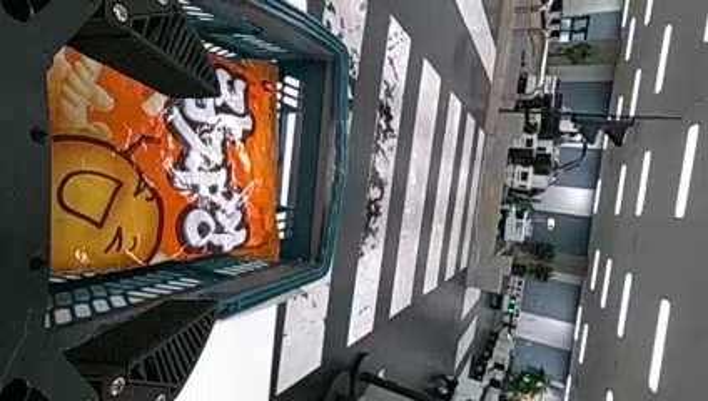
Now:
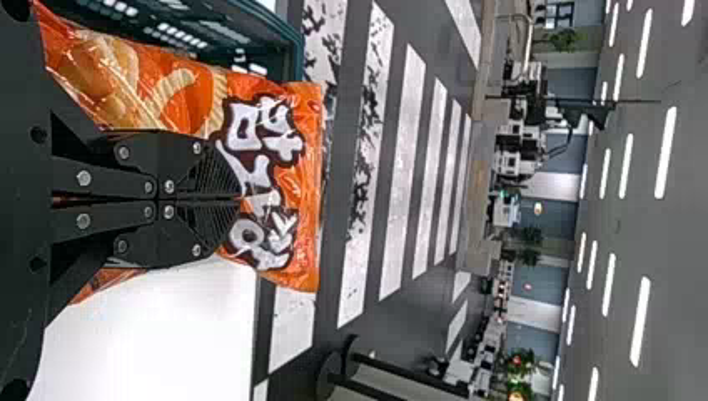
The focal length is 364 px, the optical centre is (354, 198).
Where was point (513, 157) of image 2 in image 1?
[526, 171]
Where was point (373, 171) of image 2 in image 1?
[386, 186]
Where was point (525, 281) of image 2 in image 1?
[536, 297]
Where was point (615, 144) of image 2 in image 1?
[632, 160]
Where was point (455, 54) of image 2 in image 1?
[469, 68]
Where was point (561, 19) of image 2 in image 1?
[576, 32]
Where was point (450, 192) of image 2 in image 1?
[462, 207]
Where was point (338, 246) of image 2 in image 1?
[350, 263]
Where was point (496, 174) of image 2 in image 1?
[508, 188]
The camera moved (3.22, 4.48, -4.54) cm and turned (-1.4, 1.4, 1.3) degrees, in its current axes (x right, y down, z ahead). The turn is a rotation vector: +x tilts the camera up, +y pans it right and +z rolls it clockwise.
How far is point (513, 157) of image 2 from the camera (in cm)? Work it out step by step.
In image 1: (526, 171)
Lens distortion: small
Corrected for the turn = (526, 171) rotated by (1.4, -1.4, -1.3) degrees = (515, 159)
Parallax in x = 515 - 513 = 2 px, too small to triangulate
Depth ≈ 845.5 cm
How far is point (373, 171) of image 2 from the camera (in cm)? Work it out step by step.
In image 1: (386, 186)
Lens distortion: small
Corrected for the turn = (386, 186) rotated by (1.4, -1.4, -1.3) degrees = (377, 176)
Parallax in y = 176 - 171 = 5 px, too small to triangulate
Depth ≈ 274.8 cm
